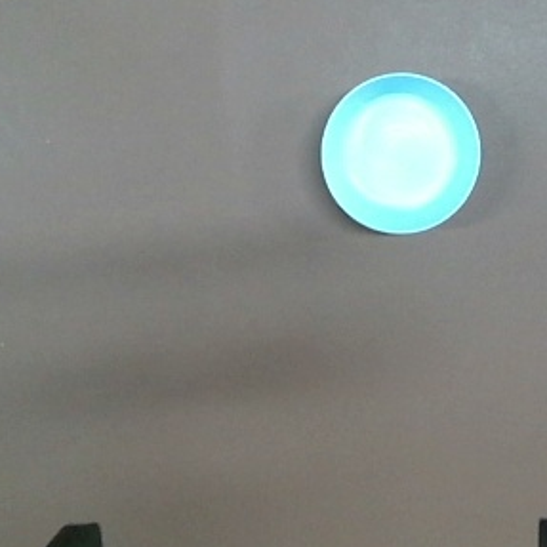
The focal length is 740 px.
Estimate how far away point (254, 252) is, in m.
0.615
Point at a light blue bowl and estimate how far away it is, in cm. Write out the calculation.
Position in the image: (401, 138)
Edge pixels: (401, 73), (401, 233)
Span in the image = 233 - 73 = 160 px
Physical span: about 12.3 cm
Distance = focal length * physical span / span in the image = 740 * 12.3 / 160 = 56.9 cm
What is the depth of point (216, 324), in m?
0.626
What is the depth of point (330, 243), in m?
0.614
